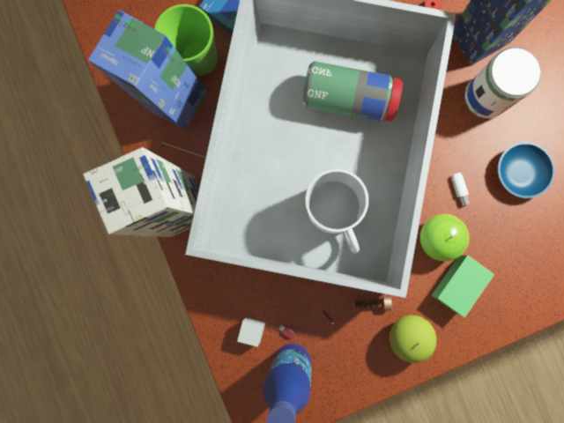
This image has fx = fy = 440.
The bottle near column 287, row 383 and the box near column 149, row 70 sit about 41.4 cm from each other.
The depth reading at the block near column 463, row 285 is 65.1 cm.
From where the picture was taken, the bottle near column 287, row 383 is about 53.3 cm away.
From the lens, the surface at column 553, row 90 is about 69.8 cm away.
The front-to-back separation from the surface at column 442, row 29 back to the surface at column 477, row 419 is 73.3 cm.
